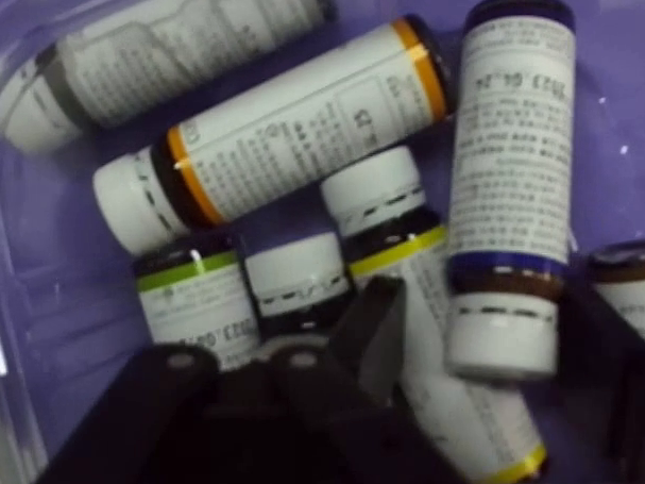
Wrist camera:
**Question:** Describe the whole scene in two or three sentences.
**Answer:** Several small dark bottles with white caps and printed labels lie loosely in a container with a purple-blue interior. Their labels have colored bands, including orange, yellow, green and blue. The dark fingers of a gripper reach in from the bottom of the view.

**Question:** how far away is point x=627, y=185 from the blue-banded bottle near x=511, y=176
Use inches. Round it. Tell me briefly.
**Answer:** Just about 2 in.

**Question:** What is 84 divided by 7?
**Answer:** It is 12.

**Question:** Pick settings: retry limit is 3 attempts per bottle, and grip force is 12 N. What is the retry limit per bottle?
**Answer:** The retry limit is 3 attempts per bottle.

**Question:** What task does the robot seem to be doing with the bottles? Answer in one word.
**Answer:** Picking

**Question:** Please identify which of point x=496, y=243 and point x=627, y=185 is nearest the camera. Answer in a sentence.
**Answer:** I'd say point x=496, y=243.

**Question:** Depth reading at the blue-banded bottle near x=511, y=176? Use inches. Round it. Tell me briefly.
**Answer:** Maybe 6 in.

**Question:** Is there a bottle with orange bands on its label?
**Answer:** Yes, there is one.

